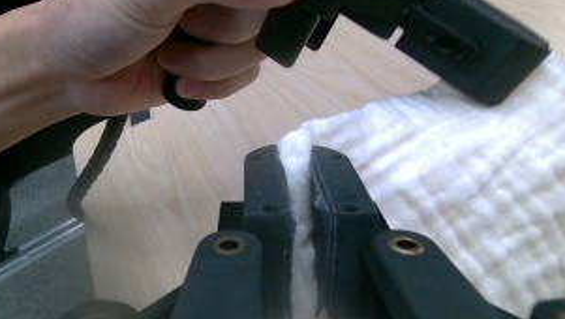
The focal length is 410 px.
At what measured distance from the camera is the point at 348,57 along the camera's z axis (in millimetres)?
387

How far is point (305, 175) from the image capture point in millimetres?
99

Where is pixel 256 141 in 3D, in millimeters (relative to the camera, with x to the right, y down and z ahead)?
(-22, -15, 335)

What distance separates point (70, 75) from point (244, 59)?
0.250ft

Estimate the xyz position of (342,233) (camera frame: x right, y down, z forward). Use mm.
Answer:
(11, 13, 74)

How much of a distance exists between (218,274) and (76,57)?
13.6cm

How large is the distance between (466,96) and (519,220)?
4.3 cm

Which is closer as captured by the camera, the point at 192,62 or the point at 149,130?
the point at 192,62

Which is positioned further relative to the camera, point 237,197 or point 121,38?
point 237,197

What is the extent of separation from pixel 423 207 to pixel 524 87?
0.213ft

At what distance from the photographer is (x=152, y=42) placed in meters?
0.155

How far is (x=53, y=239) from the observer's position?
121.7cm

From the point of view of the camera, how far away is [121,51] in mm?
155

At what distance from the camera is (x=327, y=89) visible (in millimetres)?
361

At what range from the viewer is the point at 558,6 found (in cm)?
36.7

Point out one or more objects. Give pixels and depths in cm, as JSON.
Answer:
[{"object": "waffle-textured cloth", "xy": [496, 203], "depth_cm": 10.5}]

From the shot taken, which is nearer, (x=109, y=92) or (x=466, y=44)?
(x=466, y=44)

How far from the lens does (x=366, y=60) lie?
37.7 centimetres
